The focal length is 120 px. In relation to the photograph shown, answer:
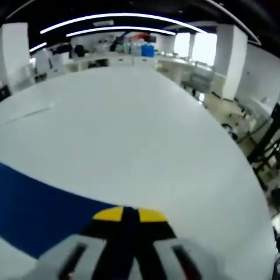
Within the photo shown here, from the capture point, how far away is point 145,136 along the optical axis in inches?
8.72

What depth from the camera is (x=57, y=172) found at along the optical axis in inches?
5.96

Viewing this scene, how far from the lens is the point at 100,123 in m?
0.245

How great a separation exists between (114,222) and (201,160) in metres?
0.173

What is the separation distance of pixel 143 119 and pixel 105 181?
0.156 m

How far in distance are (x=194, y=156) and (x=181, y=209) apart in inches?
3.84

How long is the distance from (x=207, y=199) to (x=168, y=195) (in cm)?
6.0

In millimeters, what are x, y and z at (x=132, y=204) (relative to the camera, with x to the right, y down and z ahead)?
(-7, 77, 132)

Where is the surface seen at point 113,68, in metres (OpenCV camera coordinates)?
(-0.163, -0.500, 0.724)

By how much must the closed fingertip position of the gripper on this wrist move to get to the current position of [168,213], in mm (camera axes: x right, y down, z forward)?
(38, 21, 2)

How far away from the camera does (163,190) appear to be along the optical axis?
148mm

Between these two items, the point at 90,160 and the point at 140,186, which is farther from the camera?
the point at 90,160

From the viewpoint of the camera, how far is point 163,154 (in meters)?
0.194

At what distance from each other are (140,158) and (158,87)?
0.350 m

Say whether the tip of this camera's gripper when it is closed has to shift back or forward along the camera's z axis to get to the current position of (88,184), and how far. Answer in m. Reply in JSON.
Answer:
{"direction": "forward", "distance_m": 0.023}

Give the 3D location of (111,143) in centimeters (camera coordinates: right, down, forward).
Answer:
(-4.9, 0.5, 20.4)

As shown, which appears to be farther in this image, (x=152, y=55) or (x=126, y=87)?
(x=152, y=55)

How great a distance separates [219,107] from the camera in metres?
2.584

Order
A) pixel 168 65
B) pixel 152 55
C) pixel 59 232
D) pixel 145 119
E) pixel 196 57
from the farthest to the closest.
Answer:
pixel 196 57 → pixel 168 65 → pixel 152 55 → pixel 145 119 → pixel 59 232

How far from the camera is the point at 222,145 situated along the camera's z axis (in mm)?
225

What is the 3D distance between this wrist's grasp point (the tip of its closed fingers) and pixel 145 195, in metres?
0.021

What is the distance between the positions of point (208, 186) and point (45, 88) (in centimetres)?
80.0

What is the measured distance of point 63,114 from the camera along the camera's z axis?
0.889 feet

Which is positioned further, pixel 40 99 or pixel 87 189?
pixel 40 99

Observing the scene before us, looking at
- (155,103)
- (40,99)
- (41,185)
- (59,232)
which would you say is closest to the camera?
(59,232)

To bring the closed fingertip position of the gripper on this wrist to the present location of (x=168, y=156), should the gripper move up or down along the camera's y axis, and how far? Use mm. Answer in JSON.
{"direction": "up", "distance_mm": 40}

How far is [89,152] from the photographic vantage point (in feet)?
0.612
